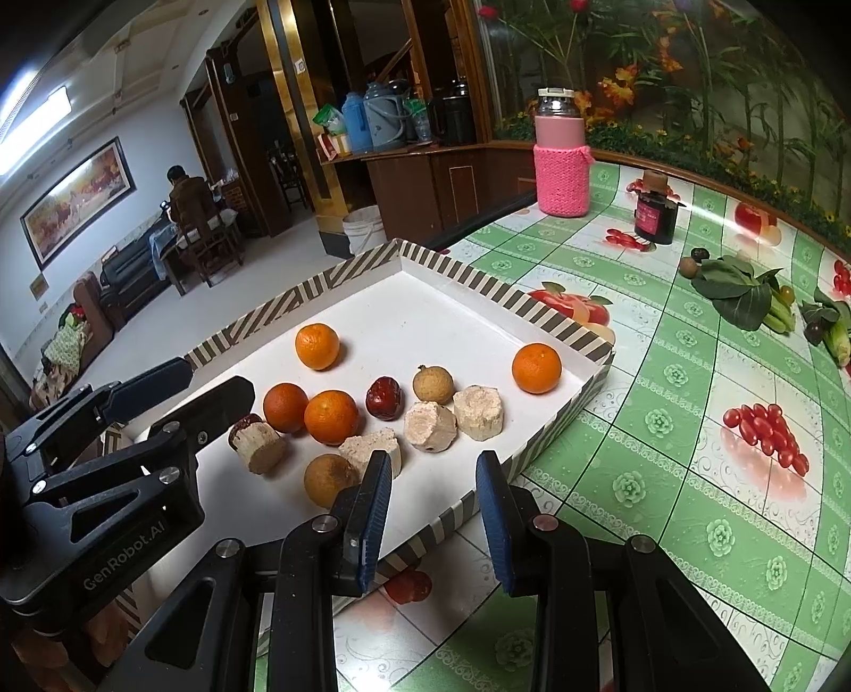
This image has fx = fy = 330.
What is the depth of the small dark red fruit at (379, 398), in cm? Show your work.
Physical size ≈ 2.1 cm
Opposite edges: (366, 398), (401, 398)
Apparent size = 401 - 366 = 35 px
Distance = focal length × physical size / apparent size = 330 × 2.1 / 35 = 19.8 cm
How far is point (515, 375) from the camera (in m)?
0.196
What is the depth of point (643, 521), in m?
0.132
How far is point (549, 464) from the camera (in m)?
0.168
